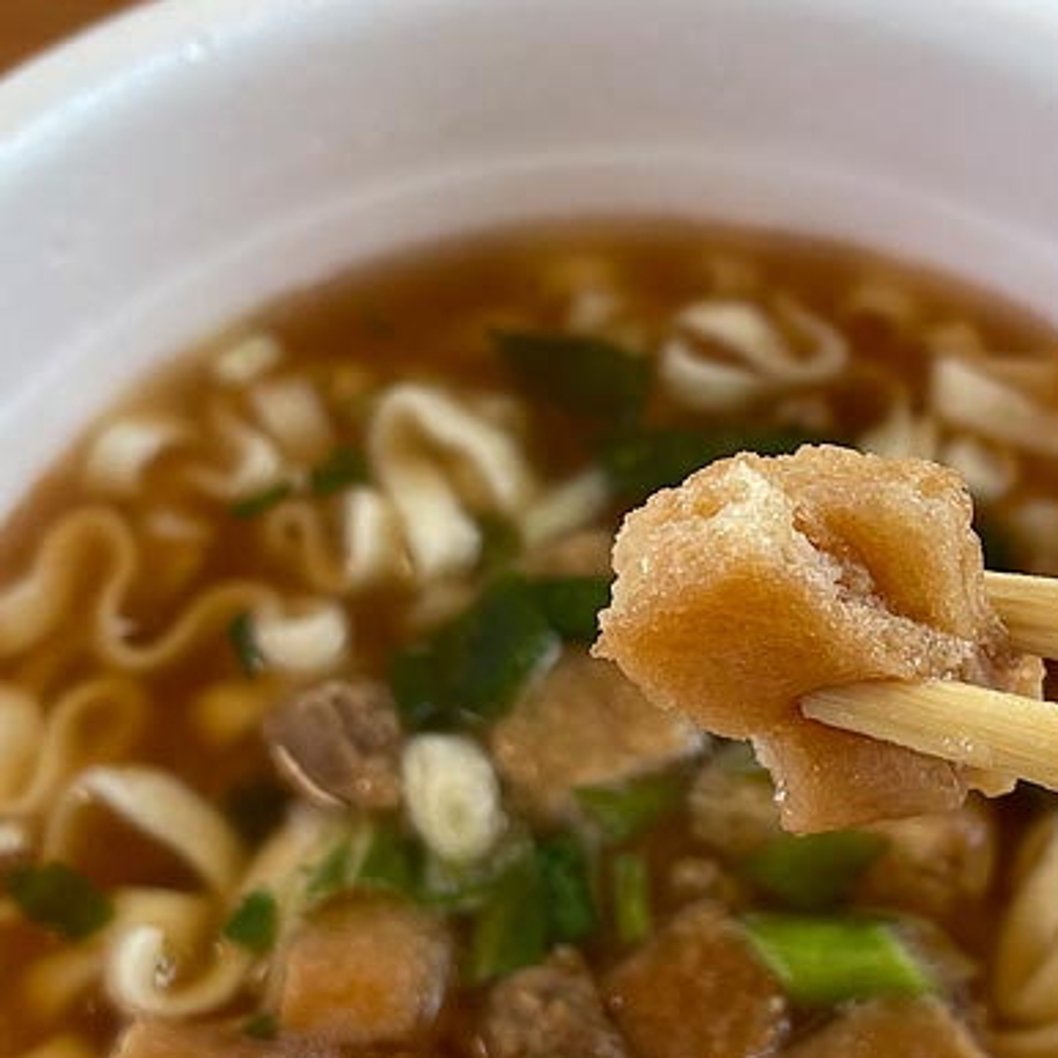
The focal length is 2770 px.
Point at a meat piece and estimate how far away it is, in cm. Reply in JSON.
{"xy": [809, 618], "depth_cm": 16.4}
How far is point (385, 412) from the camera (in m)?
0.226
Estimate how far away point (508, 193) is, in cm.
23.1
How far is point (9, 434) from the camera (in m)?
0.217
